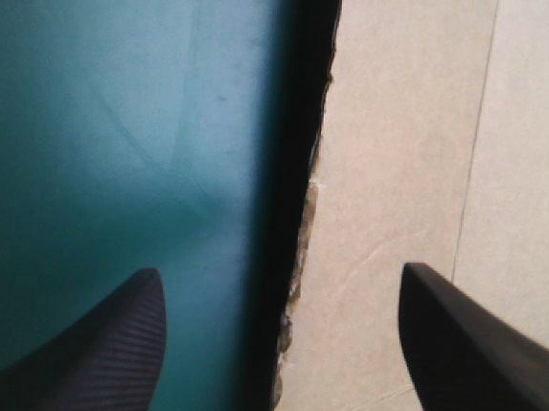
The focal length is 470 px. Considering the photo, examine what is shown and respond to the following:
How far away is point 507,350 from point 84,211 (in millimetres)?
125

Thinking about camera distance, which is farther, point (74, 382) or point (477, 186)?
point (477, 186)

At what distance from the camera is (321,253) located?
186 millimetres

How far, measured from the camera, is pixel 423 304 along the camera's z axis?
10.4 cm

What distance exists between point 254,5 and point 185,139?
0.054 m

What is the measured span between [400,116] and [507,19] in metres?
0.079

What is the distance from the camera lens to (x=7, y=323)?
150mm

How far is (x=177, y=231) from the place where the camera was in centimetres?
16.8

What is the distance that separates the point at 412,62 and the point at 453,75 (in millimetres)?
26

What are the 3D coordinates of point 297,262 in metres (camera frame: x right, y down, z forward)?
(0.009, 0.021, 0.177)

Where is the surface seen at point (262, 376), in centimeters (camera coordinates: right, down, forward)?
(-0.5, 6.8, 19.4)

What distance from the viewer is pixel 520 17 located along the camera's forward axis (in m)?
0.225

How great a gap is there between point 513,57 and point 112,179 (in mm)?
194

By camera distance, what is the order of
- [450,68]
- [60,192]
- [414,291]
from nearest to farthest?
[414,291]
[60,192]
[450,68]

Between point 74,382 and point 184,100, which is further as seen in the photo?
point 184,100

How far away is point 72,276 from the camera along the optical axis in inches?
6.12

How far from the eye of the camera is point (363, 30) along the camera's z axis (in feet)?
0.597

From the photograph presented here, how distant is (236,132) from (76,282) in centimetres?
7.3

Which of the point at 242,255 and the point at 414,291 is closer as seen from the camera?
the point at 414,291

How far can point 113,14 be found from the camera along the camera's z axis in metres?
0.147

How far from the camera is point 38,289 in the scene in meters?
0.152

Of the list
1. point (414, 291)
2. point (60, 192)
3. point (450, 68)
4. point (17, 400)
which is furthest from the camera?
point (450, 68)

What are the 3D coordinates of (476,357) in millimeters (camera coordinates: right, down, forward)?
(33, 25, 81)
